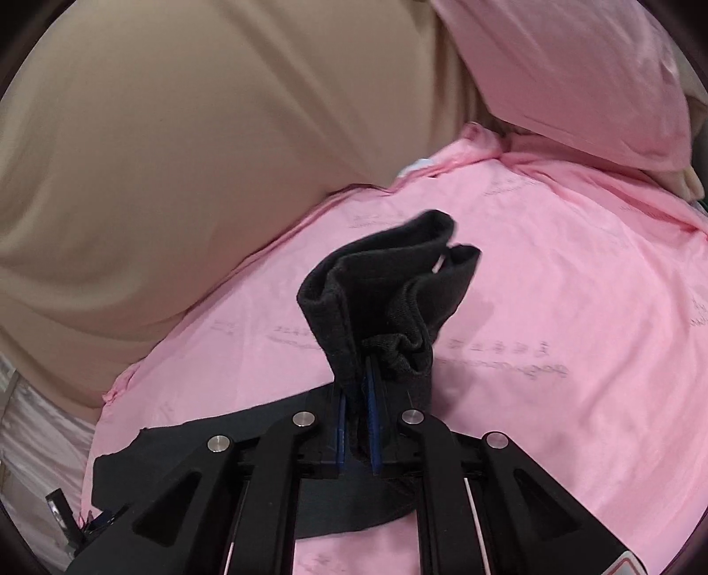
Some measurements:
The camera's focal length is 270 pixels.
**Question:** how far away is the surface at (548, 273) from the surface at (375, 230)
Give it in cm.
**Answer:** About 25.2cm

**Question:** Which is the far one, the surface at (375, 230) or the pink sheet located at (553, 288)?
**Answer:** The surface at (375, 230)

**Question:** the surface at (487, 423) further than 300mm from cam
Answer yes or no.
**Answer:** No

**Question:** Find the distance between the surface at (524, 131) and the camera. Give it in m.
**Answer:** About 0.303m

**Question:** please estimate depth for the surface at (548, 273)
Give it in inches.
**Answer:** About 7.7in

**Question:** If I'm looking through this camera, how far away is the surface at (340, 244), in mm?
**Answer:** About 415mm

